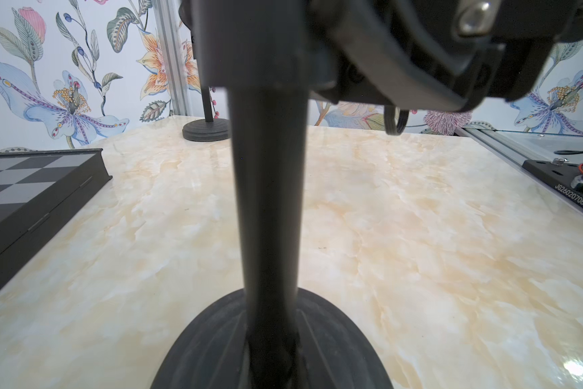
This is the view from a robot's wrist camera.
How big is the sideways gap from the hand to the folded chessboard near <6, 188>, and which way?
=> Left 24.1 centimetres
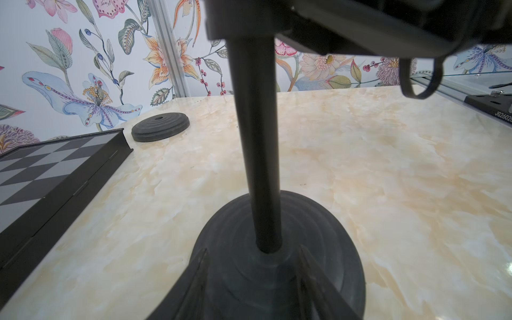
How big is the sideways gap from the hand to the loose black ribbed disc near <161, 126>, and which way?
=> Left 17.5 centimetres
